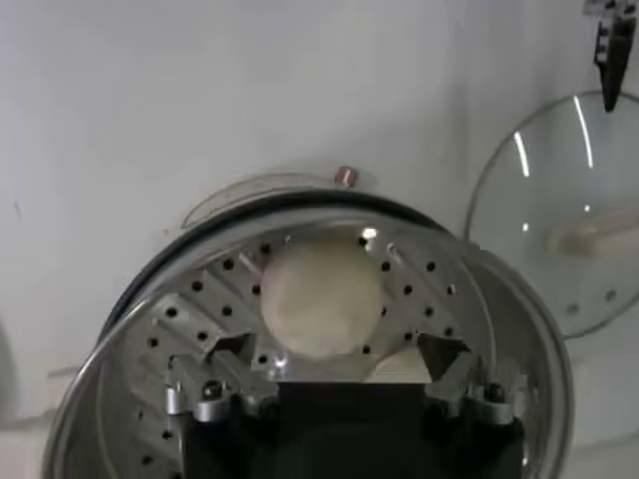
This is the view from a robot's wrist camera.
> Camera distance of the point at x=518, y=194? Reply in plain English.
From the viewpoint of this photo, the point at x=518, y=194 is 46 cm away.
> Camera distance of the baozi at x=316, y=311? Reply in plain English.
From the viewpoint of this photo, the baozi at x=316, y=311 is 24 cm away.
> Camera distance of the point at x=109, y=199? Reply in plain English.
From the viewpoint of this photo, the point at x=109, y=199 is 37 cm away.
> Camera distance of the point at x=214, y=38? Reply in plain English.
From the viewpoint of this photo, the point at x=214, y=38 is 36 cm away.
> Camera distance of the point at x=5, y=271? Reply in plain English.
From the viewpoint of this photo, the point at x=5, y=271 is 37 cm away.
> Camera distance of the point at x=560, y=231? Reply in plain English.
From the viewpoint of this photo, the point at x=560, y=231 is 47 cm away.
